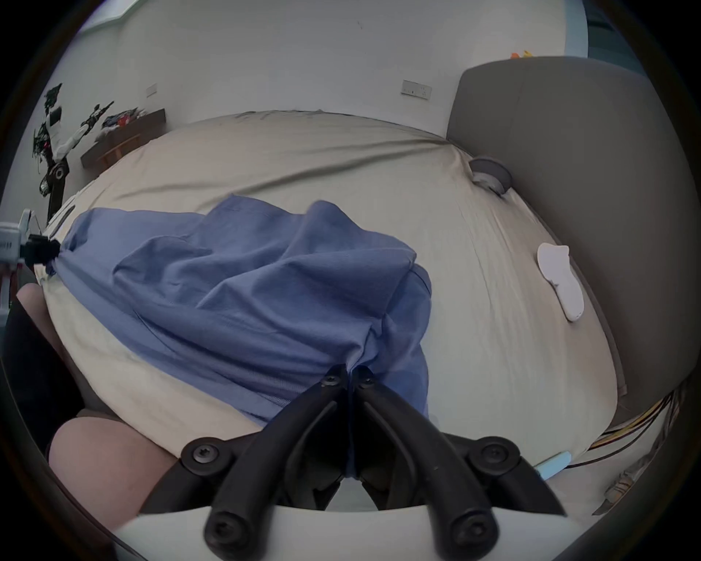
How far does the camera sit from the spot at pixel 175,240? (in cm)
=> roughly 16.4 centimeters
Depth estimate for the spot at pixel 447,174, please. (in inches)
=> roughly 15.9 inches
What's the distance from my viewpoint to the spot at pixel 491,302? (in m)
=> roughly 0.169 meters
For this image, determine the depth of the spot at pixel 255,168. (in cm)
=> roughly 29.8 centimeters
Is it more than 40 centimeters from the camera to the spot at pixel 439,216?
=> no
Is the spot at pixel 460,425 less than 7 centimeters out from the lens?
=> no
